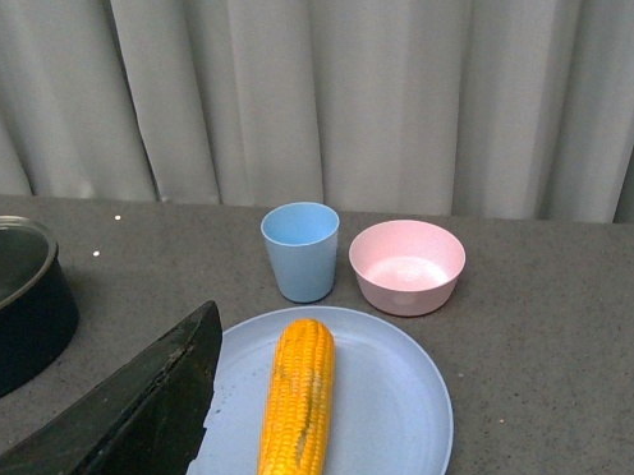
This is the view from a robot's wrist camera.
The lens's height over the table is 0.36 m.
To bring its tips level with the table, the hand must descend 0.29 m.
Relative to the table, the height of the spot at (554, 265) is 0.00 m.
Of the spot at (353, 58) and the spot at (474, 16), the spot at (353, 58) is lower.
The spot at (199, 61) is 0.19 m above the table.
